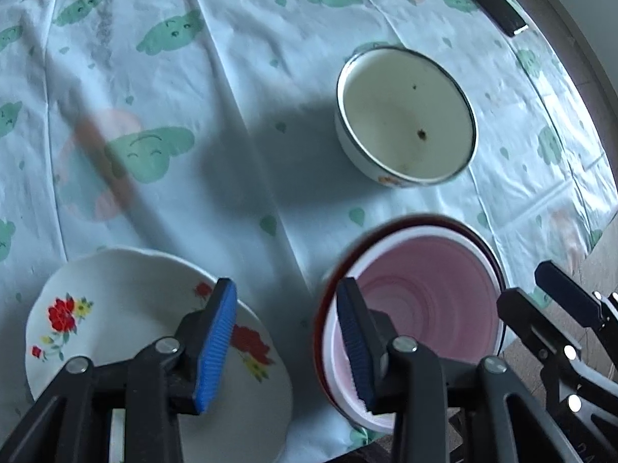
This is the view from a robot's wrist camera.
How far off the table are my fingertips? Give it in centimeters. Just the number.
7.3
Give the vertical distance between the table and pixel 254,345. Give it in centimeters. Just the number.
3.9
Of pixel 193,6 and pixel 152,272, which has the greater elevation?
pixel 152,272
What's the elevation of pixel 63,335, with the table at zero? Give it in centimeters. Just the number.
2.9
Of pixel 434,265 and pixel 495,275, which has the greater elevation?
pixel 495,275
